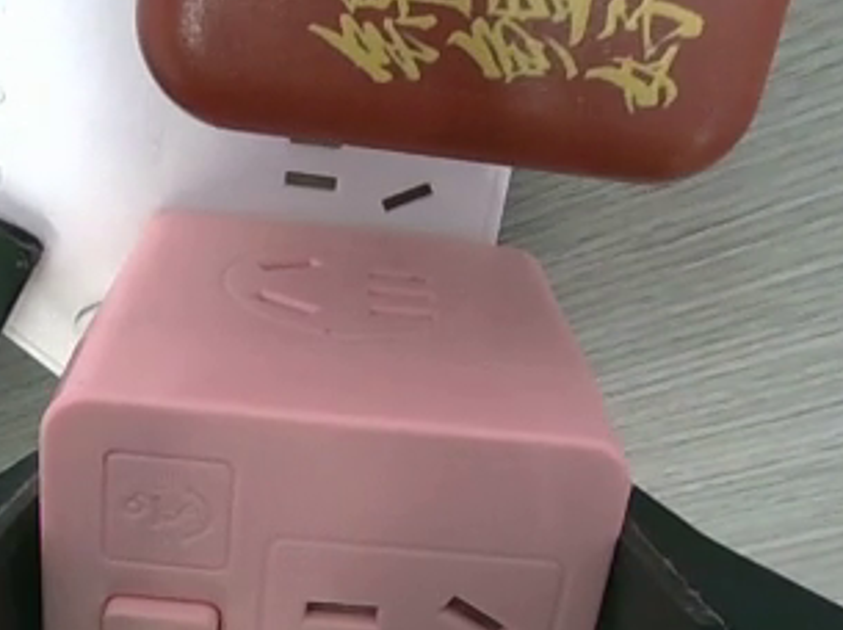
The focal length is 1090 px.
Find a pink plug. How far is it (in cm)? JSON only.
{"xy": [341, 484], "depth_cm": 10.5}
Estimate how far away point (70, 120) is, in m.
0.155
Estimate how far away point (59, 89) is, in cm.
15.3
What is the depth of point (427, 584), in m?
0.109
